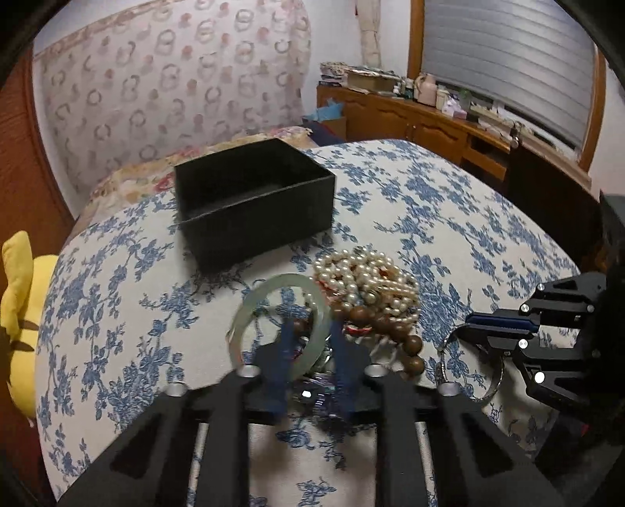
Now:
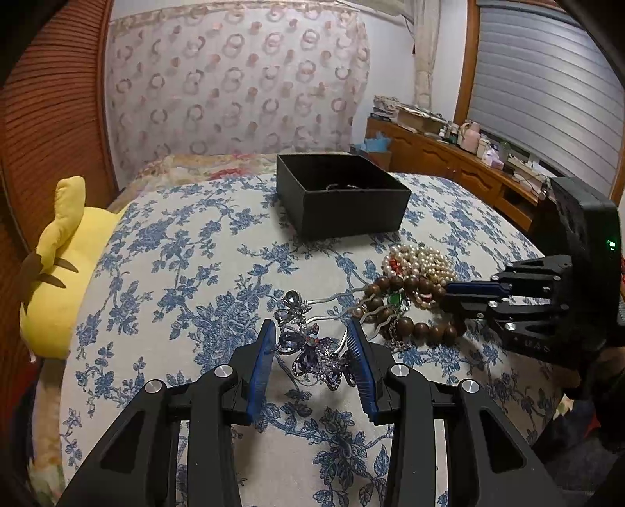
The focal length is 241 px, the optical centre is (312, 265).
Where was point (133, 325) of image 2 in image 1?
[70, 406]
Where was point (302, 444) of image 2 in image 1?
out of view
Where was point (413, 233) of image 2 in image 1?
[353, 226]
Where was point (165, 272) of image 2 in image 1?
[83, 342]
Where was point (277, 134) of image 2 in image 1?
[225, 121]
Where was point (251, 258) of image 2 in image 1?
[151, 312]
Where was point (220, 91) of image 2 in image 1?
[158, 92]
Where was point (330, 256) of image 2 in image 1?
[236, 291]
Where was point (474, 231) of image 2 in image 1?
[437, 203]
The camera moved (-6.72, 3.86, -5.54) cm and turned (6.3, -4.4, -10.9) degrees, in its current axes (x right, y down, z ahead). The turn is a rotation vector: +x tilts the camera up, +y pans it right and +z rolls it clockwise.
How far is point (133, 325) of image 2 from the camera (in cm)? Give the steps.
Match in image 1: (70, 406)
Lens distortion: too large to triangulate
Depth by eye ≈ 14.9 cm
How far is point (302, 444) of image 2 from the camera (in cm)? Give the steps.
Match in image 1: out of view, so can't triangulate
Depth by eye ≈ 10.9 cm
